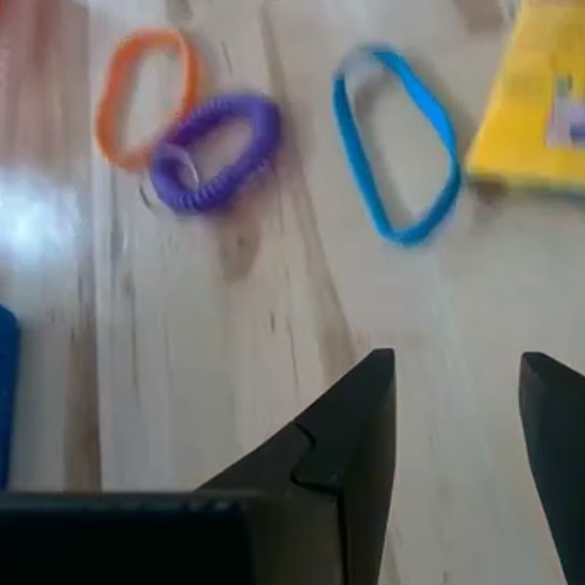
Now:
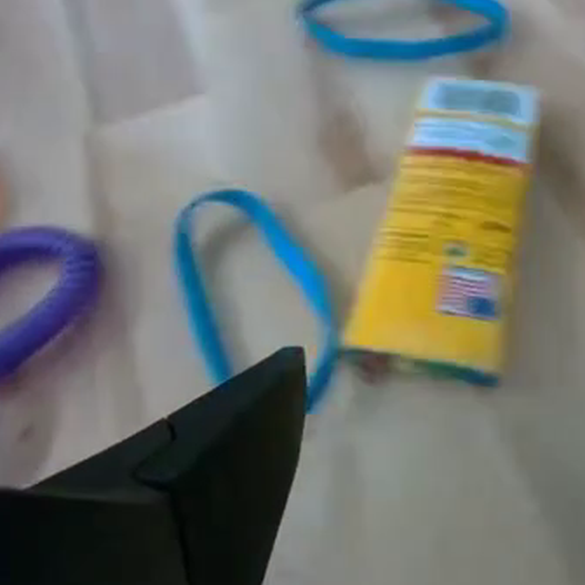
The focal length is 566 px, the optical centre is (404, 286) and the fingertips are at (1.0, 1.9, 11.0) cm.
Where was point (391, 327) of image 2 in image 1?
[505, 154]
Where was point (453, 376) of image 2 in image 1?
[557, 193]
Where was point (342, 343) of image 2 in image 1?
[463, 168]
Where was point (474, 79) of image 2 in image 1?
out of view
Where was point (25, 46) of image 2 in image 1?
out of view
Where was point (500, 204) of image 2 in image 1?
out of view
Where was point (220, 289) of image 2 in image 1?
[369, 131]
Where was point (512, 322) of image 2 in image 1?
out of view
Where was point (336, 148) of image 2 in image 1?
out of view
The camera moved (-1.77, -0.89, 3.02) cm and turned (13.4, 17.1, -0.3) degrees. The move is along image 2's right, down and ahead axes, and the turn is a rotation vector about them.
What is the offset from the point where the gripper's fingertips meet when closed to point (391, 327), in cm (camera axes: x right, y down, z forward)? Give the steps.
Same point in image 1: (505, 154)
Lens distortion: small
Corrected for the turn = (505, 154) rotated by (-13.4, -17.1, 0.3) degrees = (334, 290)
Parallax in x = 334 - 391 = -57 px
Pixels from centre = 334 - 404 = -70 px
Depth = (focal length * move right - pixels from centre * move ahead) / parallax = (566 * (-1.77) - (-70) * 3.02) / (-57) = (-1001.82 - (-211.4)) / (-57) = -790.42 / (-57) = 13.9 cm
Right of the camera = (x - centre x) * depth / focal length = (391 - 404) * 13.9 / 566 = -0.3 cm
Down from the camera = (y - centre y) * depth / focal length = (327 - 286) * 13.9 / 566 = 1.0 cm
From the fingertips = (right, down, depth) - fingertips = (-0.3, 1.0, 13.9) - (1.0, 1.9, 11.0) = (-1.3, -0.9, 2.9) cm
Between the fingers? no
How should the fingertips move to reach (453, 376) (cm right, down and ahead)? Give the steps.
Same point in image 1: (557, 193)
Lens distortion: small
Corrected for the turn = (557, 193) rotated by (-13.4, -17.1, 0.3) degrees = (383, 328)
Parallax in x = 383 - 453 = -70 px
Pixels from centre = 383 - 404 = -21 px
Depth = (focal length * move right - pixels from centre * move ahead) / parallax = (566 * (-1.77) - (-21) * 3.02) / (-70) = (-1001.82 - (-63.42)) / (-70) = -938.4 / (-70) = 13.4 cm
Right of the camera = (x - centre x) * depth / focal length = (453 - 404) * 13.4 / 566 = 1.2 cm
Down from the camera = (y - centre y) * depth / focal length = (376 - 286) * 13.4 / 566 = 2.1 cm
From the fingertips = (right, down, depth) - fingertips = (1.2, 2.1, 13.4) - (1.0, 1.9, 11.0) = (0.2, 0.2, 2.4) cm
Between the fingers? no
